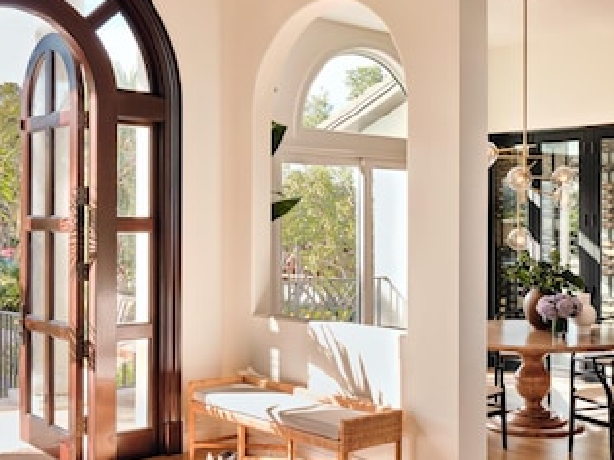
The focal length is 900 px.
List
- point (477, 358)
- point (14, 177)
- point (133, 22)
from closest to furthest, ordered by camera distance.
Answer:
point (477, 358), point (133, 22), point (14, 177)

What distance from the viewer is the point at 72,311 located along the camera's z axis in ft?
17.6

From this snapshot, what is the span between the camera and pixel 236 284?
18.8 feet

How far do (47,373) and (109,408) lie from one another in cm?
55

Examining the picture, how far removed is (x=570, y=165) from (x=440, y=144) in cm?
405

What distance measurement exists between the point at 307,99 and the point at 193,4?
2204 millimetres

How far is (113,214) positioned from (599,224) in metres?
4.42

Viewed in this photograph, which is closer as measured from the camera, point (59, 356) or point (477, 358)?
point (477, 358)

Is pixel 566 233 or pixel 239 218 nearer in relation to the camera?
pixel 239 218

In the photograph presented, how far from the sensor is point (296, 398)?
5.00 metres

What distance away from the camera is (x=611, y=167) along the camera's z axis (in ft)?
25.0

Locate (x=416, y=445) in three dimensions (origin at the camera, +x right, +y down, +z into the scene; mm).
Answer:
(543, 1057, 4461)

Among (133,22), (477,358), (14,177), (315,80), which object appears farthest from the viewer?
(14,177)

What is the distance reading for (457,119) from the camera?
13.8 ft

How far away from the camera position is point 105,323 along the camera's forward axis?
529cm

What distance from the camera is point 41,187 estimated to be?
5.71 meters

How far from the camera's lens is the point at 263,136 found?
223 inches

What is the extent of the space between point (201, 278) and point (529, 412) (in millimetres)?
2394

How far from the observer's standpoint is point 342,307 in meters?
8.00

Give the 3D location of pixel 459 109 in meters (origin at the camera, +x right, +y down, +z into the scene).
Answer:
(0.72, -0.57, 4.20)

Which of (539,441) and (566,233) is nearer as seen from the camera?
(539,441)

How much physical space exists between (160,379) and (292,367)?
801 mm

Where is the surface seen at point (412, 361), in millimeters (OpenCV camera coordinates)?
(529, 653, 4487)
